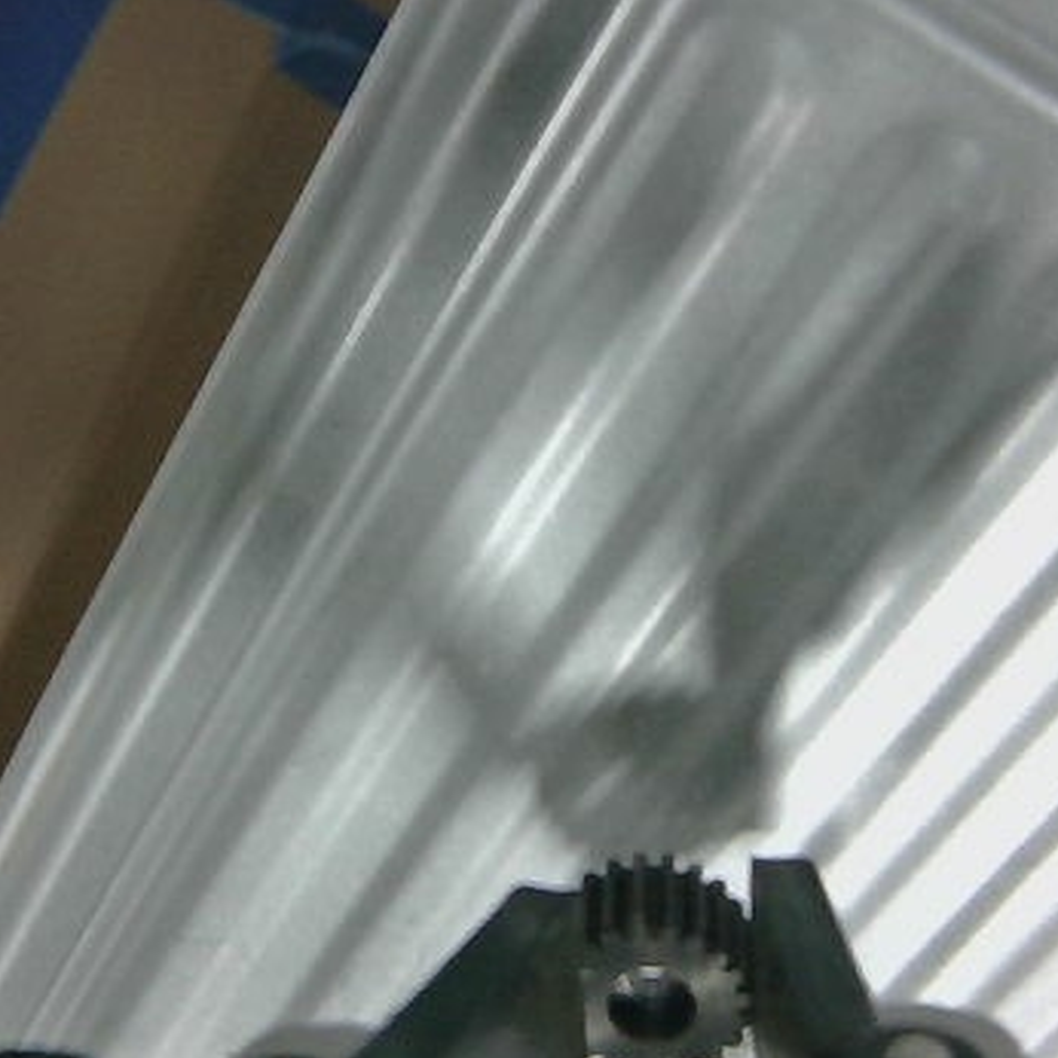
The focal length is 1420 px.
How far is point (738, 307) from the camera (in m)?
0.14
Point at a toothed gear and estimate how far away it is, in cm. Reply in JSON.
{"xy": [662, 924], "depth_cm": 14.1}
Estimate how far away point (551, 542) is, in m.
0.15
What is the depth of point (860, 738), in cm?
16.0
